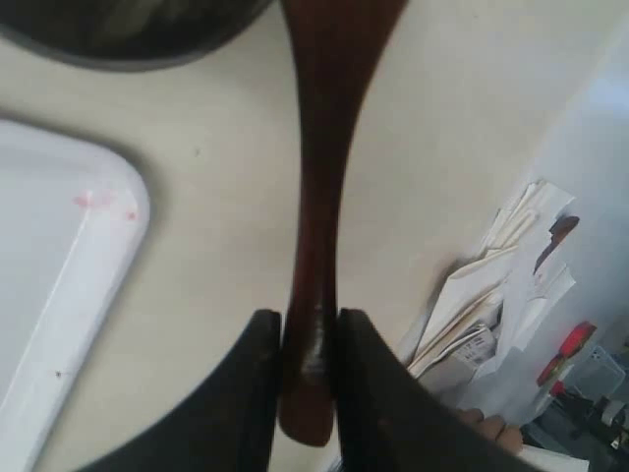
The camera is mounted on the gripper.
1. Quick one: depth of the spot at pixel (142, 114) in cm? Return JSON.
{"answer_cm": 16.9}
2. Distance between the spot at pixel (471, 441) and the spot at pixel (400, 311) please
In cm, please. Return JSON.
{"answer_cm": 34.8}
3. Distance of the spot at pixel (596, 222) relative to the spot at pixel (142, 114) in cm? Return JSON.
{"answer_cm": 70.7}
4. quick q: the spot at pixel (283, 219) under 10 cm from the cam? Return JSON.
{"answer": false}
